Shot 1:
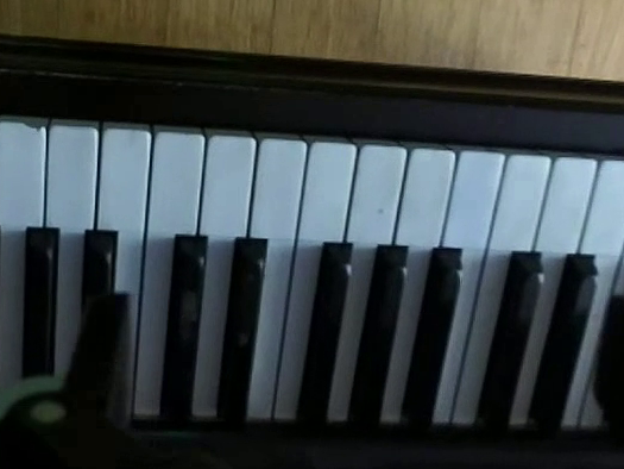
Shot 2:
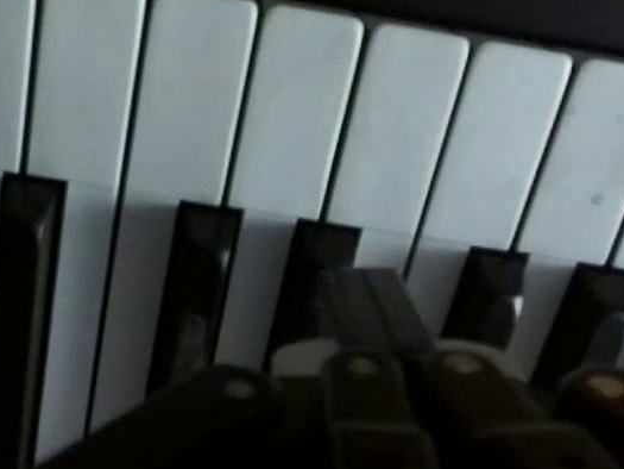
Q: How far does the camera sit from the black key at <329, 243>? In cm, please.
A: 20.3cm.
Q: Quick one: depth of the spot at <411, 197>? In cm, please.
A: 20.4cm.
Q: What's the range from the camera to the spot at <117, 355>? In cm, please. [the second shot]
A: 21.3cm.
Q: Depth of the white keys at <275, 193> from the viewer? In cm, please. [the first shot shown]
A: 40.0cm.
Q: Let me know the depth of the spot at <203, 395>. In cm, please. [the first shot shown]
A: 42.7cm.
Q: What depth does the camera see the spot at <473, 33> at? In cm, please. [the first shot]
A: 120.8cm.
